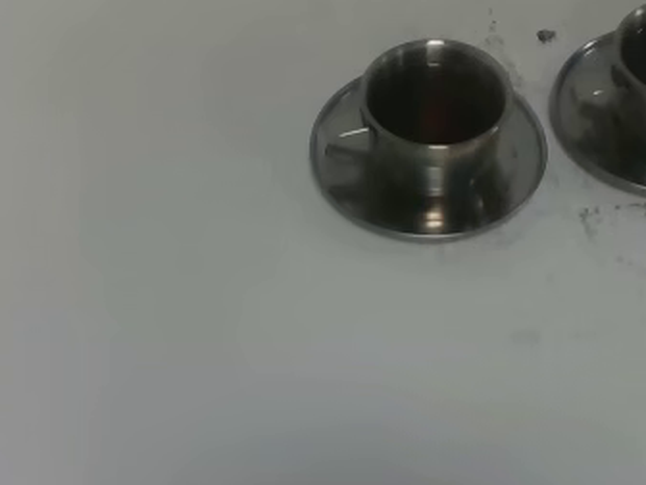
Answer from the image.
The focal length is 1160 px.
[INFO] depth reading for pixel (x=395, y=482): 38.6 centimetres.
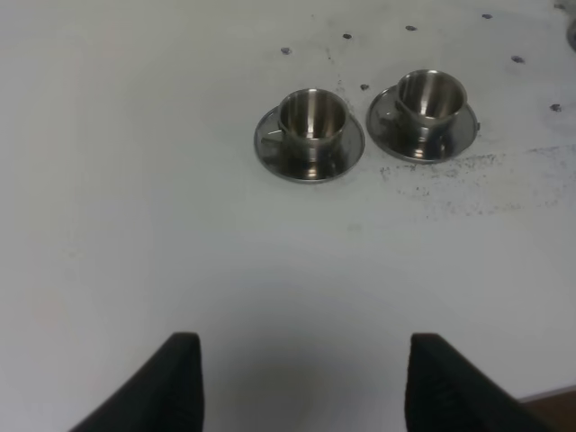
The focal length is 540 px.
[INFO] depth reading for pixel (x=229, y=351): 31.2 centimetres.
